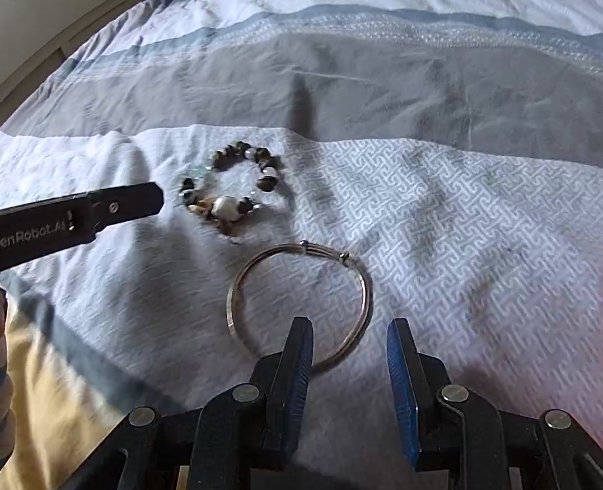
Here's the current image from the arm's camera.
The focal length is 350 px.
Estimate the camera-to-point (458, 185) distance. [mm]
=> 166 millimetres
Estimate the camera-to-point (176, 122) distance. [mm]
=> 280 millimetres
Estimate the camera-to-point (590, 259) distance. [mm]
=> 120 millimetres
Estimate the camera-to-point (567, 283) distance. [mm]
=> 120 millimetres
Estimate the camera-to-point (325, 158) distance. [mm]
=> 205 millimetres
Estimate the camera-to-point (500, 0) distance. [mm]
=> 314 millimetres
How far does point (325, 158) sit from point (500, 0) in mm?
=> 378 millimetres
